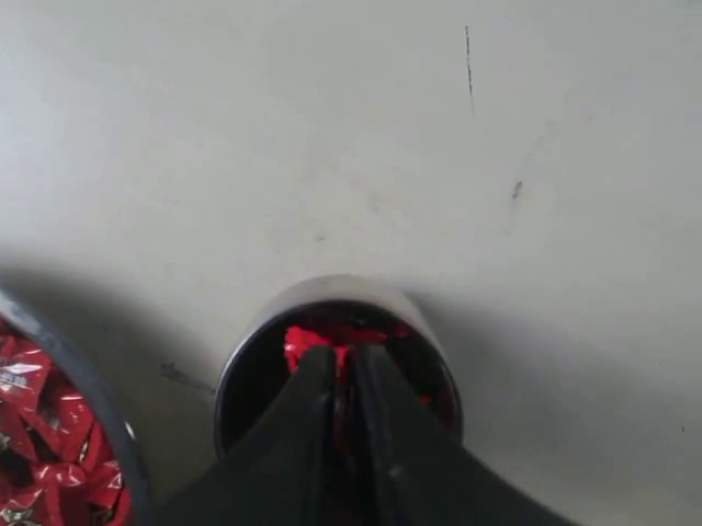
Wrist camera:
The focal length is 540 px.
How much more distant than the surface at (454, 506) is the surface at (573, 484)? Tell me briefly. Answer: Roughly 15.5 cm farther from the camera.
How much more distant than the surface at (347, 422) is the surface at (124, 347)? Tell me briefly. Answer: Roughly 10.7 cm farther from the camera.
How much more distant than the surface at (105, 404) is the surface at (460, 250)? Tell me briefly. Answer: Roughly 3.6 cm farther from the camera.
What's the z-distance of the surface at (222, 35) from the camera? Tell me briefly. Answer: The surface at (222, 35) sits about 22.1 cm away.
